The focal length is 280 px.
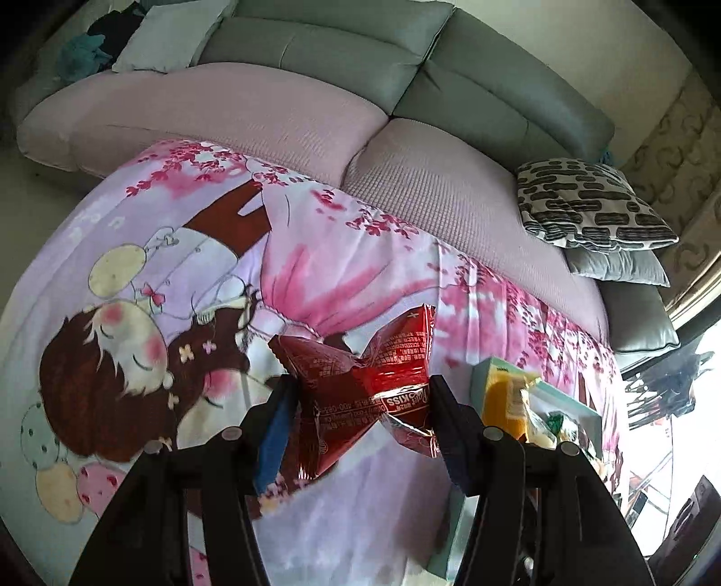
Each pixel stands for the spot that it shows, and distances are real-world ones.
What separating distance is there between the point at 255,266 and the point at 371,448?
18.9 centimetres

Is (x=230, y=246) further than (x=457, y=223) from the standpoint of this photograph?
No

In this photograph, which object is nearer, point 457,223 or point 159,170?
point 159,170

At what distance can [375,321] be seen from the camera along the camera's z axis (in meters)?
0.267

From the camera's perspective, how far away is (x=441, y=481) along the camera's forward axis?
208 mm

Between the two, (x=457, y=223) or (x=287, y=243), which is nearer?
(x=287, y=243)

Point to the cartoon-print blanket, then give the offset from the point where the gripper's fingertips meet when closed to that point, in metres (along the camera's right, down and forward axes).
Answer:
(343, 271), offset (-0.016, -0.075, 0.151)

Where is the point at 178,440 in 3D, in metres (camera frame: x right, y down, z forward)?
(-0.133, 0.096, 0.156)

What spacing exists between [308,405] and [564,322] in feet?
1.640

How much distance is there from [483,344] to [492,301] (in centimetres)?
7.7

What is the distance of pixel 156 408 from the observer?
0.159m

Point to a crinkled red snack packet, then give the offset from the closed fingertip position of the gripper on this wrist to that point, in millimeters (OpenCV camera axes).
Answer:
[365,388], offset (2, -8, -36)

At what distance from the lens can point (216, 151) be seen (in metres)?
0.307

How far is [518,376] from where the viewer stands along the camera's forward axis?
236 millimetres

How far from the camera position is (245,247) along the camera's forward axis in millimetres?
244

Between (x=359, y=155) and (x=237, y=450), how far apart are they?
543 mm

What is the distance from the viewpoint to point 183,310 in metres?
0.197

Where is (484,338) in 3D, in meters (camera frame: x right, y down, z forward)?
(0.150, 0.033, 0.307)

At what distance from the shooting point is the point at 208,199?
256mm
